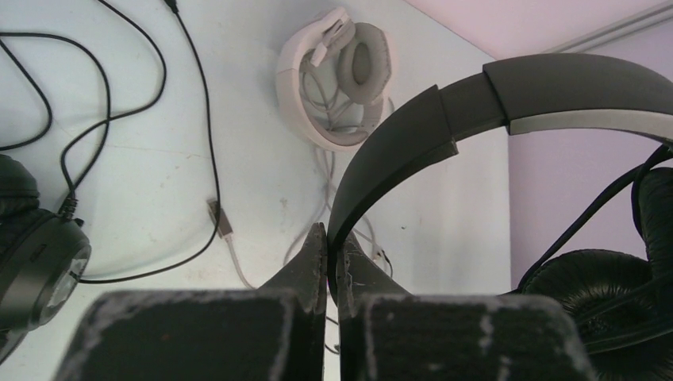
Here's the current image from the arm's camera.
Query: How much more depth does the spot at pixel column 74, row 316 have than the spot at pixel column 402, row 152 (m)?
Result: Depth difference is 0.25 m.
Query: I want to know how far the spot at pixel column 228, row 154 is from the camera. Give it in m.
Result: It's 0.44 m away.
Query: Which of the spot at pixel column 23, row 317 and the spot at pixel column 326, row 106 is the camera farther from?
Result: The spot at pixel column 326, row 106 is the farther one.
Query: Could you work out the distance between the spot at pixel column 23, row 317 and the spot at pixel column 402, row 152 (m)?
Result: Around 0.32 m.
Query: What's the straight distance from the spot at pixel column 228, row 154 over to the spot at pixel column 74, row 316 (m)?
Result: Close to 0.24 m.
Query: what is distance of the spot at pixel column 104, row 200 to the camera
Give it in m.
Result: Roughly 0.36 m from the viewpoint.
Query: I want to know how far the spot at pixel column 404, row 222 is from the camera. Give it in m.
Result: Depth: 0.62 m.
